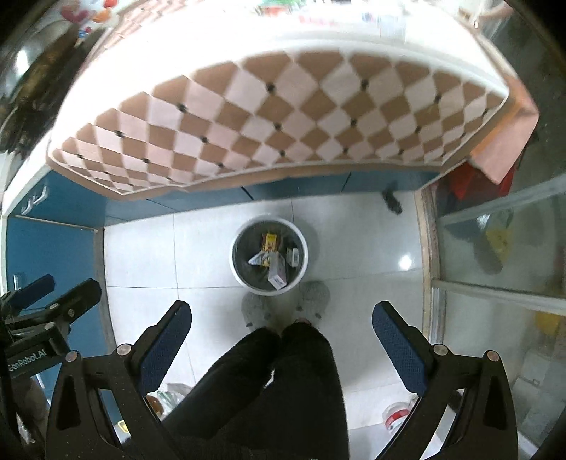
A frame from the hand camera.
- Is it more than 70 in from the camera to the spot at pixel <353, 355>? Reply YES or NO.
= NO
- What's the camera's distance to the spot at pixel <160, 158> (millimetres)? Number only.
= 332
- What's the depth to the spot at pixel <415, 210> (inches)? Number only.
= 35.0
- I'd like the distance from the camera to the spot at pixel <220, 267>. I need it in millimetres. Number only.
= 963
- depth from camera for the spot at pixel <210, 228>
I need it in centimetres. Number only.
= 97.7
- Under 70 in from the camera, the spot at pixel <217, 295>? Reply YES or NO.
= YES
